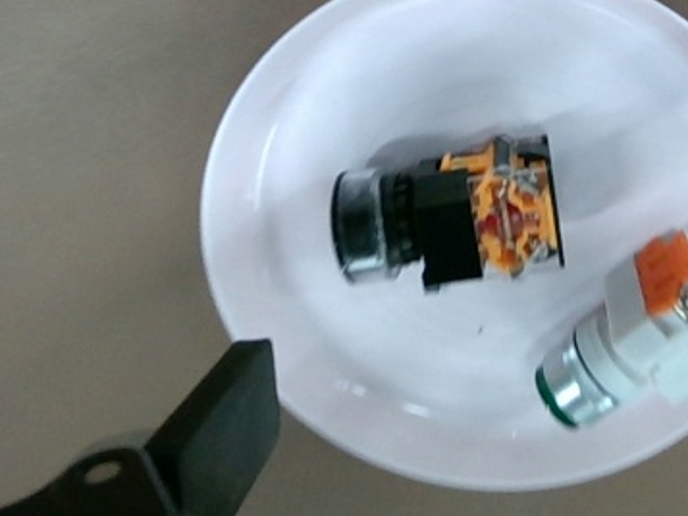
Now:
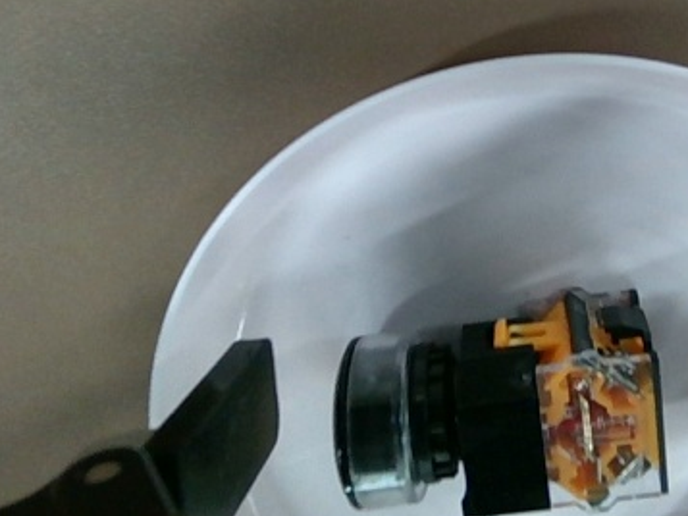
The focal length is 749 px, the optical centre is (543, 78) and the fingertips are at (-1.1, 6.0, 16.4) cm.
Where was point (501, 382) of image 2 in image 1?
[444, 190]
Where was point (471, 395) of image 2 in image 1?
[424, 200]
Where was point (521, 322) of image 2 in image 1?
[461, 156]
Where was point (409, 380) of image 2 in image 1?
[381, 197]
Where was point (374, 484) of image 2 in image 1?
[362, 264]
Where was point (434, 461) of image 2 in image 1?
[401, 248]
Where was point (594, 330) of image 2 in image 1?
[512, 158]
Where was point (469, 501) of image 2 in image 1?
[427, 274]
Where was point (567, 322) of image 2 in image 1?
[494, 154]
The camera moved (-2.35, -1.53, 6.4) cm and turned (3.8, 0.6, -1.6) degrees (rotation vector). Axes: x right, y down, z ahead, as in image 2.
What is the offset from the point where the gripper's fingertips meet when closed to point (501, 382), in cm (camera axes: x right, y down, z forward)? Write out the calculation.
Same point in image 1: (444, 190)
Lens distortion: small
Corrected for the turn = (444, 190) rotated by (-3.8, -0.6, 1.6) degrees = (431, 239)
Shift in y = 239 − 382 = -143 px
Pixels from centre = 239 − 78 = 161 px
Depth = (focal length × move down − pixels from centre × move ahead) ÷ shift = (749 × (-1.53) − 161 × 6.4) ÷ (-143) = (-1145.97 − 1030.4) ÷ (-143) = -2176.37 ÷ (-143) = 15.2 cm
Right of the camera = (x − centre x) × depth ÷ focal length = (501 − 543) × 15.2 ÷ 749 = -0.9 cm
Down from the camera = (y − centre y) × depth ÷ focal length = (382 − 78) × 15.2 ÷ 749 = 6.2 cm
From the fingertips = (right, down, depth) − fingertips = (-0.9, 6.2, 15.2) − (-1.1, 6.0, 16.4) = (0.2, 0.2, -1.2) cm
Would closing now pinch that exact spot? yes
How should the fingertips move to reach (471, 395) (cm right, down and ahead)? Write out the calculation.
Same point in image 1: (424, 200)
Lens distortion: small
Corrected for the turn = (424, 200) rotated by (-3.8, -0.6, 1.6) degrees = (410, 248)
Shift in y = 248 − 395 = -147 px
Pixels from centre = 248 − 78 = 170 px
Depth = (focal length × move down − pixels from centre × move ahead) ÷ shift = (749 × (-1.53) − 170 × 6.4) ÷ (-147) = (-1145.97 − 1088) ÷ (-147) = -2233.97 ÷ (-147) = 15.2 cm
Right of the camera = (x − centre x) × depth ÷ focal length = (471 − 543) × 15.2 ÷ 749 = -1.5 cm
Down from the camera = (y − centre y) × depth ÷ focal length = (395 − 78) × 15.2 ÷ 749 = 6.4 cm
From the fingertips = (right, down, depth) − fingertips = (-1.5, 6.4, 15.2) − (-1.1, 6.0, 16.4) = (-0.4, 0.4, -1.2) cm
Would closing now pinch that exact spot? yes
